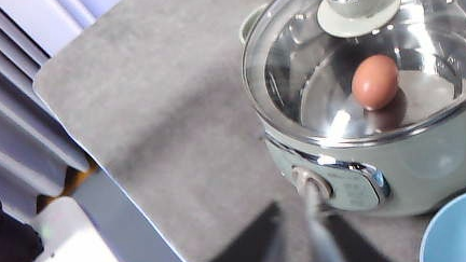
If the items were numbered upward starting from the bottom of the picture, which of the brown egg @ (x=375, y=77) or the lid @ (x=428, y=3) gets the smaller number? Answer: the brown egg
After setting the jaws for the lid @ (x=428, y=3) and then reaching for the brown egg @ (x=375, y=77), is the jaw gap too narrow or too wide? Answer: too wide
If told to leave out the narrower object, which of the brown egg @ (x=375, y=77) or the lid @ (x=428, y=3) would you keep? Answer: the lid
